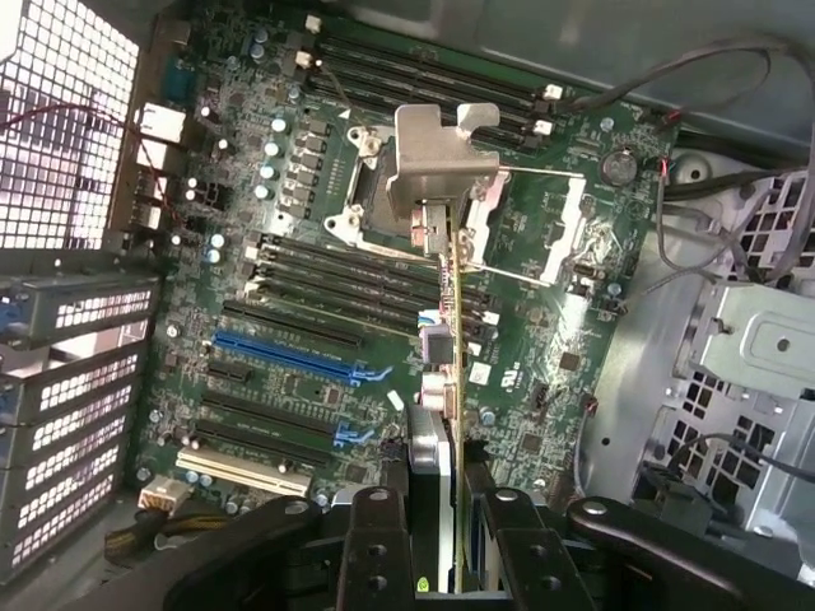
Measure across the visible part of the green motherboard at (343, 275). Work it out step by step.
True span ≈ 27.8 cm
Edges: (172, 236), (610, 337)
Apparent span = √((610 - 172)² + (337 - 236)²) = 449 px
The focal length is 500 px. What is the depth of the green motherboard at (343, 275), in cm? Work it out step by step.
Distance from the camera = focal length · true span / apparent span = 500 · 27.8 / 449 = 31.0 cm
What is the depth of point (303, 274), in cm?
31.2
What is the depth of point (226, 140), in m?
0.297
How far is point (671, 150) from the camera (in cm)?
30.4
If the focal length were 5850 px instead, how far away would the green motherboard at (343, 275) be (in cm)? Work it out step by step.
Distance from the camera = focal length · true span / apparent span = 5850 · 27.8 / 449 = 362.2 cm
